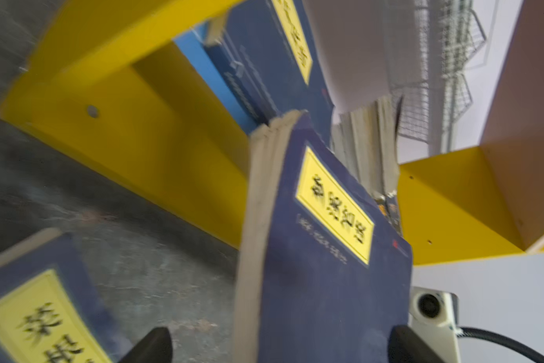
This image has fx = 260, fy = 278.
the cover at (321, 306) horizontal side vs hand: right
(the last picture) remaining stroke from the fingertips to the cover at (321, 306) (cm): 3.5
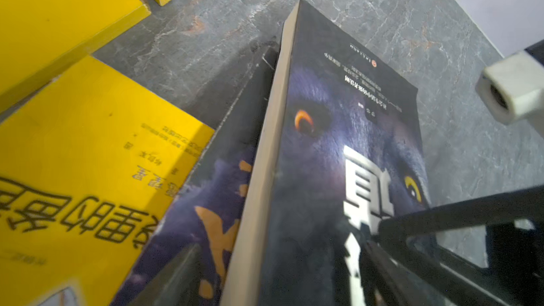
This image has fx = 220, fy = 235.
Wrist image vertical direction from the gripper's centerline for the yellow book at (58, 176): up
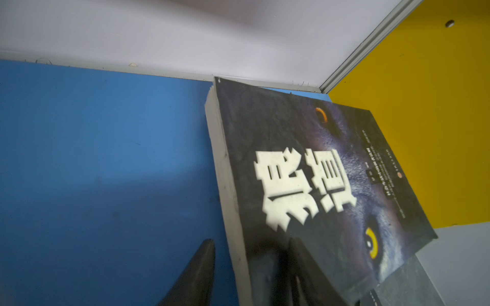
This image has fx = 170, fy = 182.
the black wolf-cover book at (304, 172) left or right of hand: right
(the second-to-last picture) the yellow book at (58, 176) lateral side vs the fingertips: left
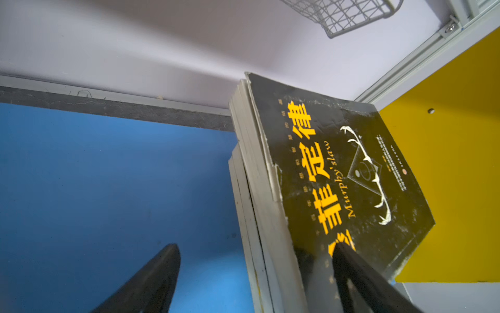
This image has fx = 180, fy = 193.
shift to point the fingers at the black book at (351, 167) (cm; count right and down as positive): [8.8, -0.9]
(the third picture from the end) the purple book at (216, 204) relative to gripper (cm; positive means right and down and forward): [-2.8, -0.9, 2.2]
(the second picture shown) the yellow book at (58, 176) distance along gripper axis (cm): 2.2
